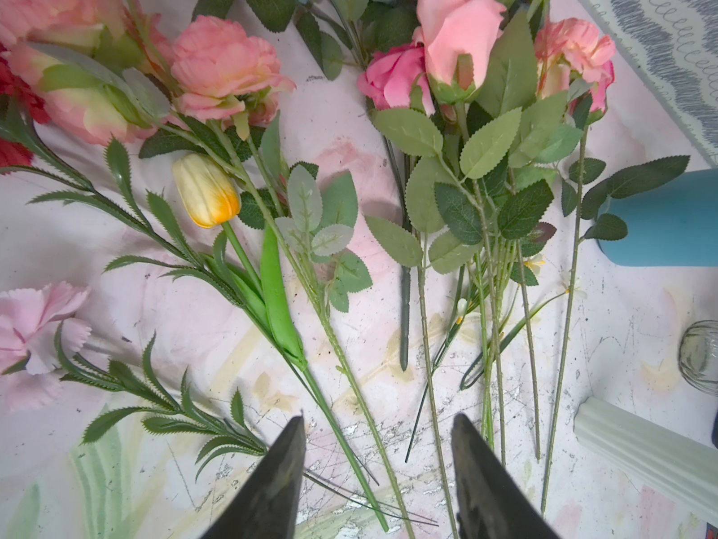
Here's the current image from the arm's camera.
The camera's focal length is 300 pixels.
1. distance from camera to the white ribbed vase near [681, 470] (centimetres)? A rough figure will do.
26
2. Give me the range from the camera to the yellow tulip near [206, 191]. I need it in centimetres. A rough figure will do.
19
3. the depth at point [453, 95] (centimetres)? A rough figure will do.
20
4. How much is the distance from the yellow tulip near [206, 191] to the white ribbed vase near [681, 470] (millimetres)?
457
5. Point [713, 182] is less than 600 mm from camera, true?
yep
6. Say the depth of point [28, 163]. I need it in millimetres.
186
